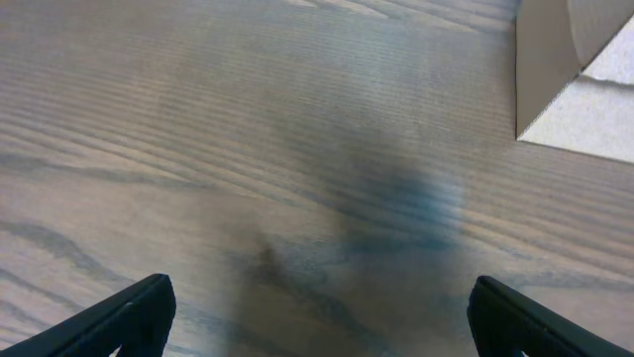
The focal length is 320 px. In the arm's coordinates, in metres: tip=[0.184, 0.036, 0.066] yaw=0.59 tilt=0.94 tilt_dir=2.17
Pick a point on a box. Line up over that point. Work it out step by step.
Box: at (576, 33)
Spot straight below the gripper: (318, 316)
Gap right in the picture ≈ 0.132 m
Gap up in the picture ≈ 0.128 m
Picture right, in the arm's axes = (cos(yaw), sin(yaw)) = (cos(0.59), sin(0.59)) = (0.831, 0.556)
Picture up, in the arm's axes = (-sin(yaw), cos(yaw)) = (-0.556, 0.831)
Move = gap right · picture right + gap up · picture up = 0.132 · (0.831, 0.556) + 0.128 · (-0.556, 0.831) = (0.039, 0.180) m
Goal = tip + move = (0.184, 0.036) + (0.039, 0.180) = (0.223, 0.216) m
Distance to move = √(0.039² + 0.180²) = 0.184 m
Lined up before the move (within 0.02 m)? 0.184 ≥ 0.02, so no
